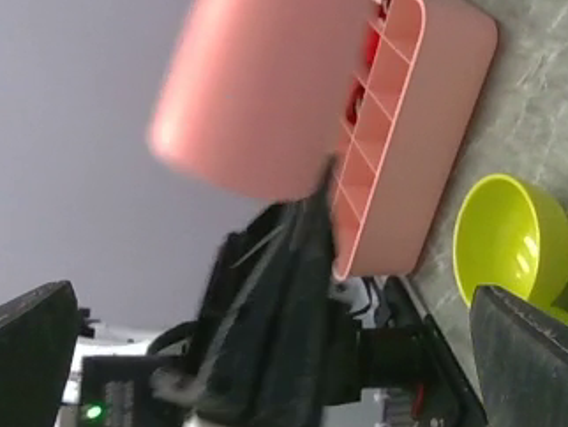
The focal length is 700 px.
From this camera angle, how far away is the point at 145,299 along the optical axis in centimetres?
99.3

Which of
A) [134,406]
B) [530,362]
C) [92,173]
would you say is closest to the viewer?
[530,362]

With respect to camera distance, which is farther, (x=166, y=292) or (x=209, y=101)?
(x=166, y=292)

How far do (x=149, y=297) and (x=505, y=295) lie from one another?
90.1 cm

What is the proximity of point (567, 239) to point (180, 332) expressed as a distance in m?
0.289

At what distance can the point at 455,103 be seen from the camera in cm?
64.2

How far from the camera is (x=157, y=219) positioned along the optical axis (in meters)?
0.925

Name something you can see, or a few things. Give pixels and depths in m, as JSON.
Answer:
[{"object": "cup", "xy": [507, 240], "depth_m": 0.554}]

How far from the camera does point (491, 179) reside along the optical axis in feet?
1.729

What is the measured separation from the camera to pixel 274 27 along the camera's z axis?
0.263 metres

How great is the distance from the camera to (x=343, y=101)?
28.5cm

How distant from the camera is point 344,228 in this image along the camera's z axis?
80.5cm

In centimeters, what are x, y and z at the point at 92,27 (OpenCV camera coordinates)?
(-21.1, -20.6, 76.7)

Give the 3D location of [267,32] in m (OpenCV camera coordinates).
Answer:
(-0.006, -0.069, 0.264)

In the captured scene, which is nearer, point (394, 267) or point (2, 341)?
point (2, 341)

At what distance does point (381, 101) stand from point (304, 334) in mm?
438

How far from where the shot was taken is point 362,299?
32.60 inches

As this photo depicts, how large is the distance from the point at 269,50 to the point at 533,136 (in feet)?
1.225
